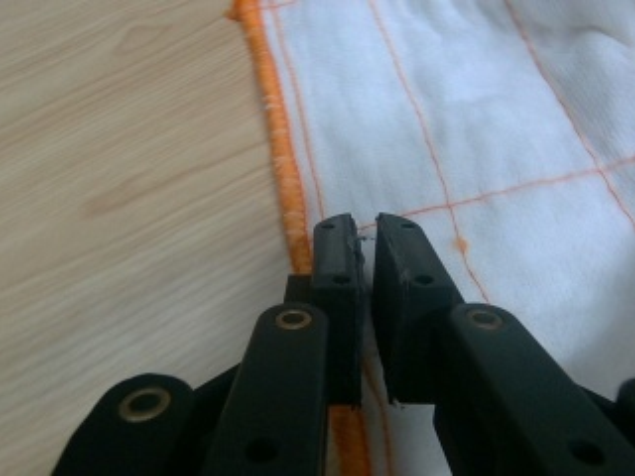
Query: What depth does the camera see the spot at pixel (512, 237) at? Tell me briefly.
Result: Estimated at 4.5 inches.
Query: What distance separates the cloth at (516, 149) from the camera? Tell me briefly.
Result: 4.9 inches, roughly.
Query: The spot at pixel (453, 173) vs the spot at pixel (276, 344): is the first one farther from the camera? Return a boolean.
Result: true
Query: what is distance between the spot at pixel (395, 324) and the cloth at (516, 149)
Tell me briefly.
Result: Around 3.0 inches, point to point.
